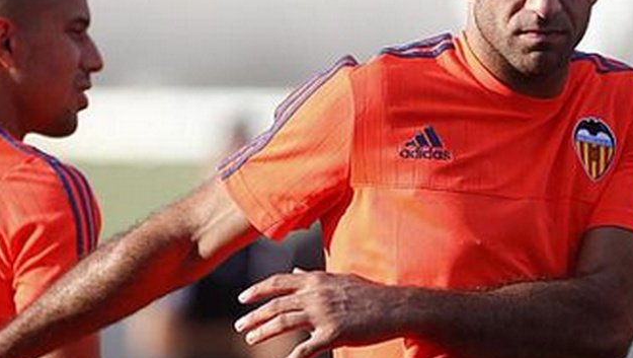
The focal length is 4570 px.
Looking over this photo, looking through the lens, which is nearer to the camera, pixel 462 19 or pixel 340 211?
pixel 340 211

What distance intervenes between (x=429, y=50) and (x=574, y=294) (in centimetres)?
68

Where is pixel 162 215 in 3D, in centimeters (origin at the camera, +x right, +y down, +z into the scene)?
(-29, 7, 853)

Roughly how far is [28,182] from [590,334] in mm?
1376

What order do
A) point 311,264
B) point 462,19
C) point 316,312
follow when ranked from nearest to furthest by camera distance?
point 316,312 < point 311,264 < point 462,19

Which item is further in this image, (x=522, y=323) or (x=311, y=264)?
(x=311, y=264)

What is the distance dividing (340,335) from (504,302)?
1.34 feet

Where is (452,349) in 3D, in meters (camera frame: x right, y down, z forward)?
(0.24, 0.30, 8.19)

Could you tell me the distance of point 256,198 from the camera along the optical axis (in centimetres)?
842

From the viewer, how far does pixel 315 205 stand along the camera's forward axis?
27.7 ft

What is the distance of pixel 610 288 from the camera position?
8316 millimetres

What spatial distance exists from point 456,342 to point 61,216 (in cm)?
116

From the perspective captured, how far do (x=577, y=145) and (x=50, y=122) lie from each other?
5.70 feet

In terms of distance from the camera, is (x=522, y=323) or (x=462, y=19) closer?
(x=522, y=323)

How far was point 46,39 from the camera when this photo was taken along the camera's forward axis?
32.2 ft

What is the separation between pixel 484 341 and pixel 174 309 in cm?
1124

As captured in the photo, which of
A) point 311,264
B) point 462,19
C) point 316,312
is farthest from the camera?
point 462,19

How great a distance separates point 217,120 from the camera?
69.5 ft

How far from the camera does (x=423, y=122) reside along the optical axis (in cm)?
846

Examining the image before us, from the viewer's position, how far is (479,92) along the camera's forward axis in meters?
8.50

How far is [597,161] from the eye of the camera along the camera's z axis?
8.56m

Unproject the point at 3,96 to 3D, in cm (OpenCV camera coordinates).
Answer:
(-67, -17, 973)

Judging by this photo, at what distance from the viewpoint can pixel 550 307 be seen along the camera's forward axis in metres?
8.20
